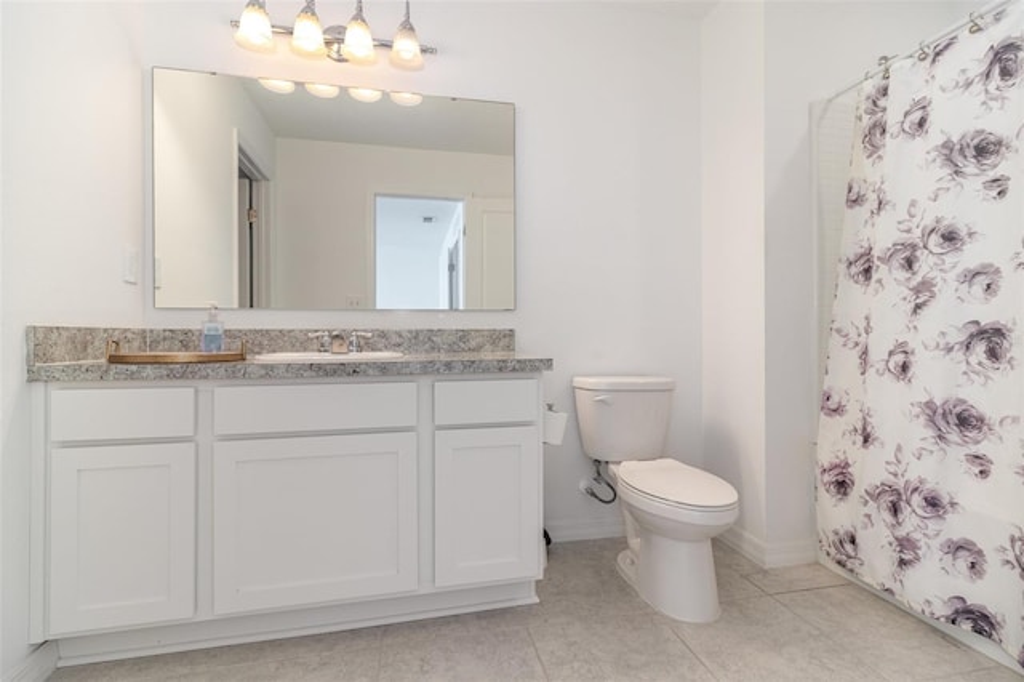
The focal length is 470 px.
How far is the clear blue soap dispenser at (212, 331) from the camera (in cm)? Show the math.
Edge pixels: (214, 303), (209, 353)
Real size ≈ 16.3 cm
Size in pixels = sqrt((214 - 209)^2 + (353 - 303)^2) = 50 px
Distance = focal length * real size / size in pixels = 470 * 16.3 / 50 = 153.2 cm
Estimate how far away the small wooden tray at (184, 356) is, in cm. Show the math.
Edge pixels: (107, 352), (246, 354)
Real size ≈ 37.2 cm
Size in pixels = sqrt((246 - 107)^2 + (354 - 352)^2) = 139 px
Distance = focal length * real size / size in pixels = 470 * 37.2 / 139 = 125.8 cm
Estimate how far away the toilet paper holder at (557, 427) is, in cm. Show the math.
Edge pixels: (553, 405), (549, 445)
Real size ≈ 13.6 cm
Size in pixels = sqrt((553 - 549)^2 + (445 - 405)^2) = 40 px
Distance = focal length * real size / size in pixels = 470 * 13.6 / 40 = 159.8 cm
